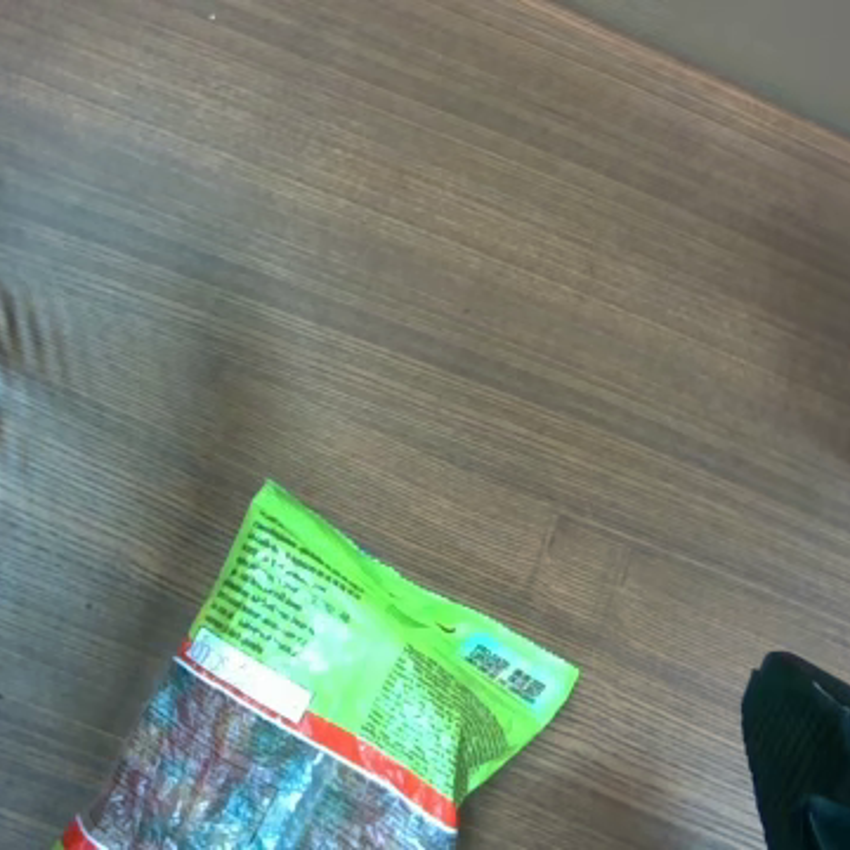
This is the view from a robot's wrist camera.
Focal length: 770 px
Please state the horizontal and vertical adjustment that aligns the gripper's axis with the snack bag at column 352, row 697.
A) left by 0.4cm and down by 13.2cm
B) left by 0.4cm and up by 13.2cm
A)
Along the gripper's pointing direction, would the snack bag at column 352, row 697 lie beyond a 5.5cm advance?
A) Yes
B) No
A)
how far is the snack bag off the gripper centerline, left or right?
left by 0.4cm
